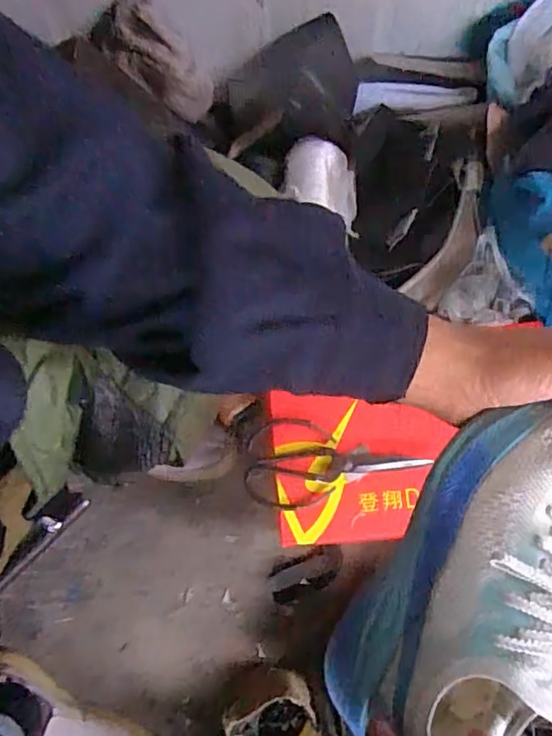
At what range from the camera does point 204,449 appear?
71.6 cm

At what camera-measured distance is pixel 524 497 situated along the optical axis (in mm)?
295

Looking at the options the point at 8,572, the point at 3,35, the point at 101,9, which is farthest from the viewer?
the point at 8,572

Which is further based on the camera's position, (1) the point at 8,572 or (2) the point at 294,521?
(1) the point at 8,572

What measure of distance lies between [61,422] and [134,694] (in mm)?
462

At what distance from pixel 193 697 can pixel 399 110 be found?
2.525ft

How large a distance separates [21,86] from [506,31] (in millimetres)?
556

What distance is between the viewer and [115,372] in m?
0.39

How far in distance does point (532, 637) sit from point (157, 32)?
2.008 ft

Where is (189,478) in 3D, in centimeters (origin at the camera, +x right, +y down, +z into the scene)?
(-10.9, 14.1, 73.4)

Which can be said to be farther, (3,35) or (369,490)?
(369,490)

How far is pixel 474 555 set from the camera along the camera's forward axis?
0.30 m

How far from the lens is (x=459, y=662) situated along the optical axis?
28.1 cm

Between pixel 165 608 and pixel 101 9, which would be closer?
pixel 101 9

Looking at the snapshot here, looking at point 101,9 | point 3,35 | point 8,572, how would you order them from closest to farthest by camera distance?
point 3,35
point 101,9
point 8,572

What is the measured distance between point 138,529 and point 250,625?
0.607 ft

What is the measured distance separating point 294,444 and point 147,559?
25.8 centimetres

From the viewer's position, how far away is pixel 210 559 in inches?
28.59

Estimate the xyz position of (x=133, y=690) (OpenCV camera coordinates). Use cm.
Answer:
(-17.2, 38.9, 69.7)

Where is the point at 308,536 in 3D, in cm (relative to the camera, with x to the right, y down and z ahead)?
(3.5, 18.1, 61.3)

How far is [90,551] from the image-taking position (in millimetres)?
730

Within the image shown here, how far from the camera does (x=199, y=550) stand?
0.73 metres

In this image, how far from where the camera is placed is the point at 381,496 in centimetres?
61.8
